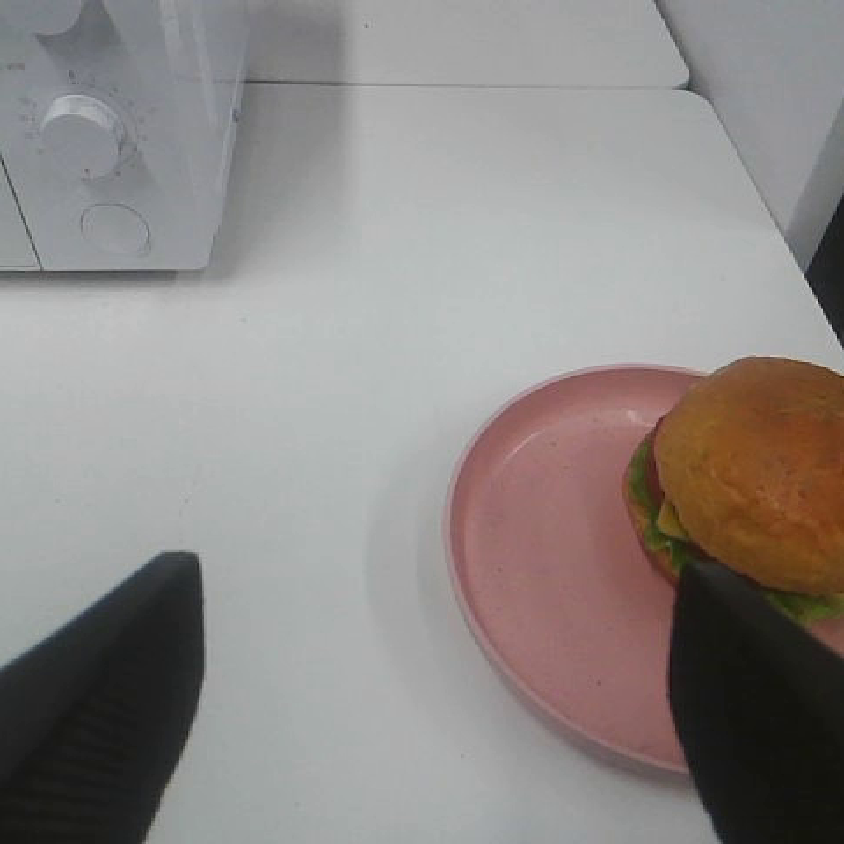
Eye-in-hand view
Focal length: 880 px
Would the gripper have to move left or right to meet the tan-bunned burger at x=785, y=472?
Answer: right
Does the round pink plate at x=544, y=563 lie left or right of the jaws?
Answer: right
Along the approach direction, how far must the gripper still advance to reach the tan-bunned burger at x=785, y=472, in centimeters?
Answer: 19.3
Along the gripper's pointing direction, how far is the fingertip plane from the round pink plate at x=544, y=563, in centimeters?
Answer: 24.8
